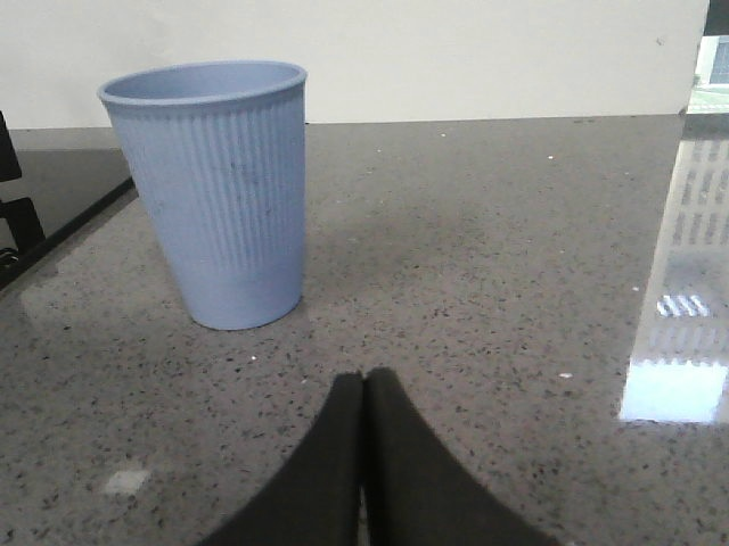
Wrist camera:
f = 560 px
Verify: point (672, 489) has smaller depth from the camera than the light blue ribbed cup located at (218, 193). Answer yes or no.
yes
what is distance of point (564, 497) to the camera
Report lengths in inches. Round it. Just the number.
7
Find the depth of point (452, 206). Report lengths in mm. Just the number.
370
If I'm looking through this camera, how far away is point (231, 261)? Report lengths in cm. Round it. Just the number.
23
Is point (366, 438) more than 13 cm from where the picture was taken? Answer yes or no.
no
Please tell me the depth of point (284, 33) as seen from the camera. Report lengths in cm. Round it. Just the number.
53
